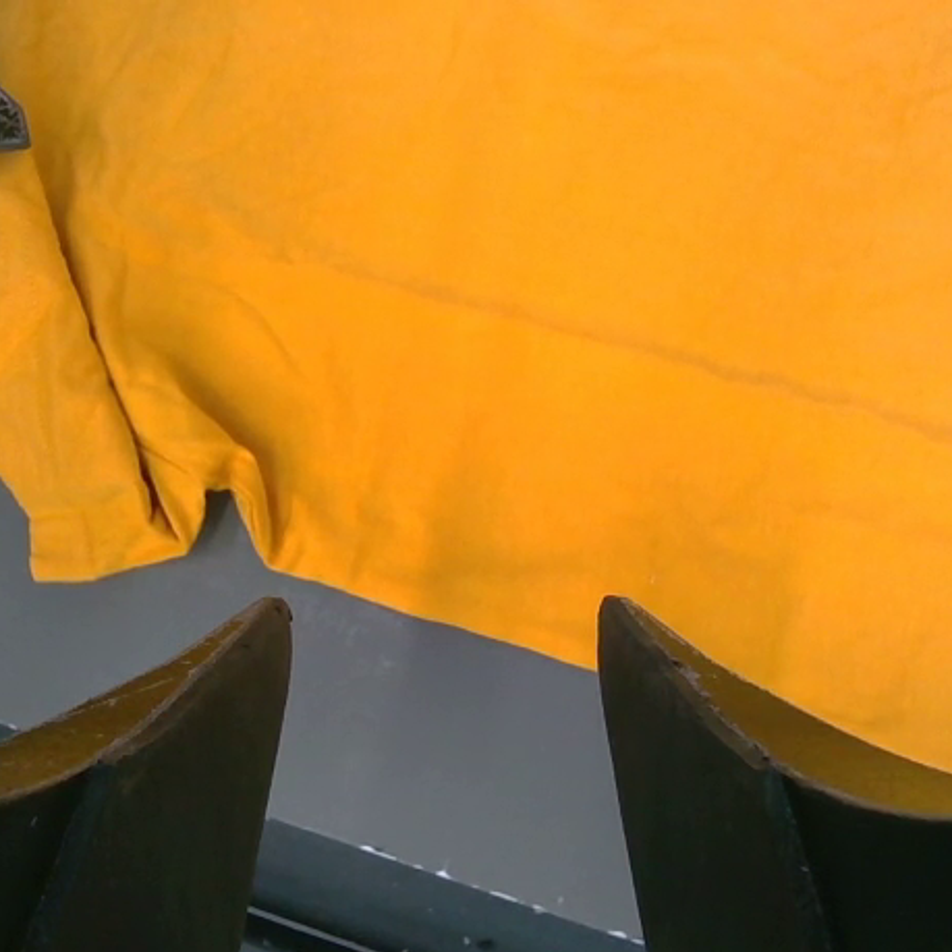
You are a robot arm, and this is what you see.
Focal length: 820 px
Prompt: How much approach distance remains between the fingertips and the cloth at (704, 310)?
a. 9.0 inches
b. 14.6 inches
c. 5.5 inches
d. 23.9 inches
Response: c

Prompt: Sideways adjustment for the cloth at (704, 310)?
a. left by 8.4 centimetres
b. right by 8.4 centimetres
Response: b

